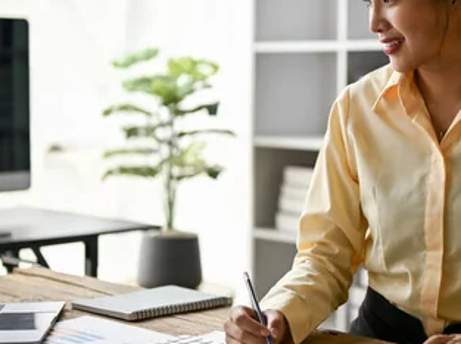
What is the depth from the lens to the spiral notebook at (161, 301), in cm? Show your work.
Edges: (72, 306), (231, 299)
Real size across the line of sight ≈ 25.7 cm
Size in pixels = sqrt((231 - 72)^2 + (306 - 299)^2) = 159 px
Focal length ≈ 1120 px
Distance from the camera = focal length * real size / size in pixels = 1120 * 25.7 / 159 = 181.0 cm
